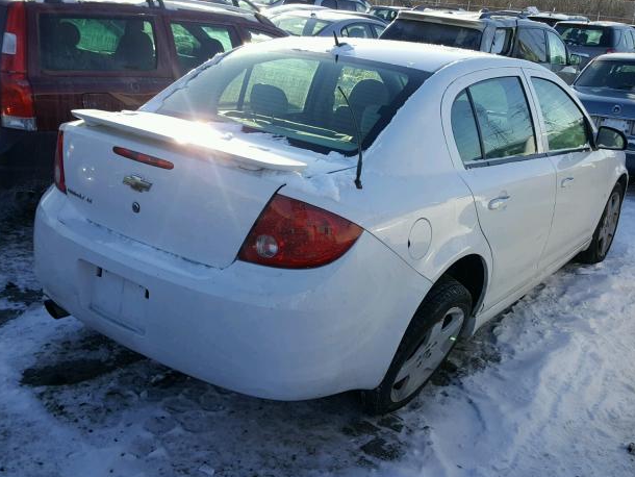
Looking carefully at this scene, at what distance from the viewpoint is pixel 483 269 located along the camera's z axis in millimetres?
3544

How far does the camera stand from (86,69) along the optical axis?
536cm

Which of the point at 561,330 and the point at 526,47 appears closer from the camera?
the point at 561,330

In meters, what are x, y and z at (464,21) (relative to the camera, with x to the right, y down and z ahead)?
(2.12, -3.13, 10.25)

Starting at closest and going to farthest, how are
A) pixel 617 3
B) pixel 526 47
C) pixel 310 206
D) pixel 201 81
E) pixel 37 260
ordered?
pixel 310 206, pixel 37 260, pixel 201 81, pixel 526 47, pixel 617 3

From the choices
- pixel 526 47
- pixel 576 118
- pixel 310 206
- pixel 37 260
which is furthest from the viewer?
pixel 526 47

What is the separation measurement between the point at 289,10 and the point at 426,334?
11697 millimetres

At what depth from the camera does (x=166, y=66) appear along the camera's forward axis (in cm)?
586

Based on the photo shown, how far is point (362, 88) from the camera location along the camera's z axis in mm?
3462

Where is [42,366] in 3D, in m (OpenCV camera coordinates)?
(-1.32, 0.61, 3.43)

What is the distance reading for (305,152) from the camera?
119 inches

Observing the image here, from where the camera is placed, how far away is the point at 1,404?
3099 millimetres

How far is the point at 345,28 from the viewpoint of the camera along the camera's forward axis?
12.2m

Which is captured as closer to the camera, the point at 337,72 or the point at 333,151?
the point at 333,151

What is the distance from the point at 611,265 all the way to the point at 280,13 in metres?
10.2

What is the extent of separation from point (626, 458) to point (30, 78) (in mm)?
4343

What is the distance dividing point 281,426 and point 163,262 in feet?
3.12

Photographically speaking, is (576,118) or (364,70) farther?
(576,118)

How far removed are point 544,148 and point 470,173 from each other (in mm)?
1004

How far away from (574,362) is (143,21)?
4.19 meters

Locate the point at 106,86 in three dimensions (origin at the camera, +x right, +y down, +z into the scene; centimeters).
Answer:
(-159, -114, 540)

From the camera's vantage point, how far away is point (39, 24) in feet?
16.6

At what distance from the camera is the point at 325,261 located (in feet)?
8.56
